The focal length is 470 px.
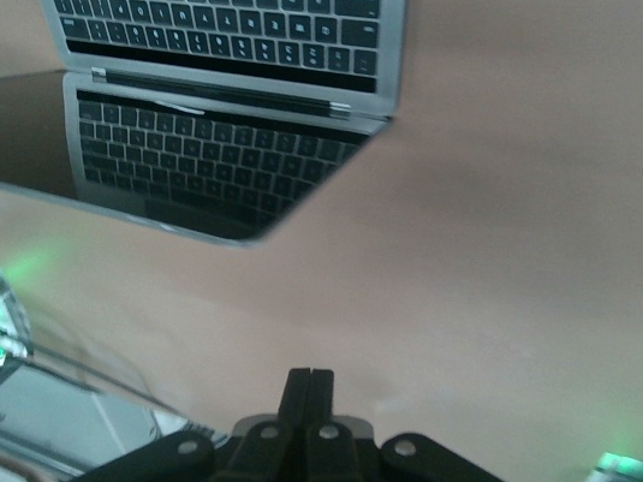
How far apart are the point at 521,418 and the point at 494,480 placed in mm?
435

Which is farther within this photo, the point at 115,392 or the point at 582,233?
the point at 115,392

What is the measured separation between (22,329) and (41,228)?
310mm

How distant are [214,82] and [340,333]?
11.10 inches

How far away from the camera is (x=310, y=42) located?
12.40 inches

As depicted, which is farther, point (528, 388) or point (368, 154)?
point (528, 388)

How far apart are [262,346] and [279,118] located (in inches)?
12.79

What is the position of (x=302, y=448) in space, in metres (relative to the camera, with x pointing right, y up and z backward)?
(-0.005, -0.053, -0.119)

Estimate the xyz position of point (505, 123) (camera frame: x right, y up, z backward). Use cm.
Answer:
(12.5, 8.0, -30.6)

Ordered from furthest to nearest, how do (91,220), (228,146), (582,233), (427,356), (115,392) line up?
(115,392) > (91,220) > (427,356) > (582,233) > (228,146)

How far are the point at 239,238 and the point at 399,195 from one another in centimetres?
21.0

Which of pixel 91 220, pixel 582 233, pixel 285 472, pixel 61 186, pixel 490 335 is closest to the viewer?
pixel 285 472

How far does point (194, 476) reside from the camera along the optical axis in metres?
0.107

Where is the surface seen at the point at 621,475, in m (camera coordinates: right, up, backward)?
(0.307, -0.240, -0.462)

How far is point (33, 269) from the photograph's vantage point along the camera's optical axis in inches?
26.25

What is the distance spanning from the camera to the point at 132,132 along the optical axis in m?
0.285

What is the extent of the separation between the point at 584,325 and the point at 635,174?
0.143 meters

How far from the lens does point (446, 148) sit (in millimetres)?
333

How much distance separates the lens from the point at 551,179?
31.7 centimetres

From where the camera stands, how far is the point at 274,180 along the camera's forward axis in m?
0.233

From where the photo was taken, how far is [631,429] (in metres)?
0.428

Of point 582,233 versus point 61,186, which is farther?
point 582,233

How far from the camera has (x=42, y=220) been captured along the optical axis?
1.908ft
